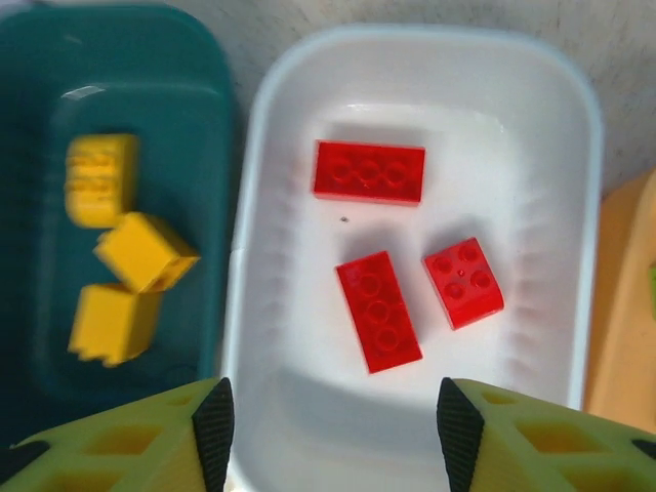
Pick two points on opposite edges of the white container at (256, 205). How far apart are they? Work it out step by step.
True size ≈ 16.7 cm
Edges: (233, 250), (593, 278)
Apparent size = √((593 − 233)² + (278 − 250)²) = 361 px
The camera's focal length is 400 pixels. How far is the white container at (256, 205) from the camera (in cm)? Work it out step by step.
Depth = focal length × true size ÷ apparent size = 400 × 16.7 ÷ 361 = 18.5 cm
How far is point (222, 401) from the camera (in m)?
0.085
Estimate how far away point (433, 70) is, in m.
0.217
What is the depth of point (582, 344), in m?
0.176
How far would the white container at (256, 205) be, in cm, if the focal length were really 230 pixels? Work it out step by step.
Depth = focal length × true size ÷ apparent size = 230 × 16.7 ÷ 361 = 10.6 cm
